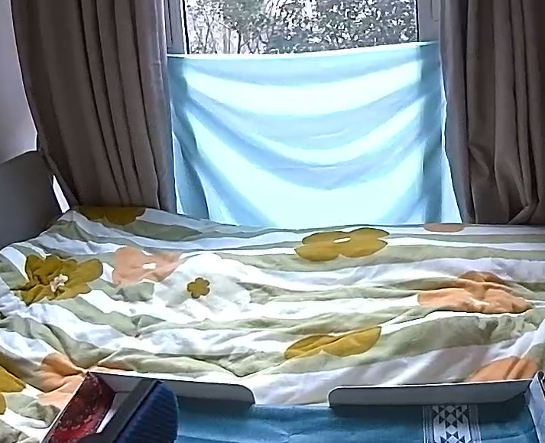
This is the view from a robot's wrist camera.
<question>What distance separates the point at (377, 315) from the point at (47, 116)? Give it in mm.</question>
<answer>1575mm</answer>
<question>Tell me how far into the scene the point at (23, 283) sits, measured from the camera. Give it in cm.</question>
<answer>126.6cm</answer>
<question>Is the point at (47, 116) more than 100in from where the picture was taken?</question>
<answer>no</answer>
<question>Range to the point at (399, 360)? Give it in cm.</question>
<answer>86.8cm</answer>
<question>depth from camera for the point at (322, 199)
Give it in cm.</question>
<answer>176.9cm</answer>
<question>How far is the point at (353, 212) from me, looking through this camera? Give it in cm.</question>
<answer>175.7cm</answer>
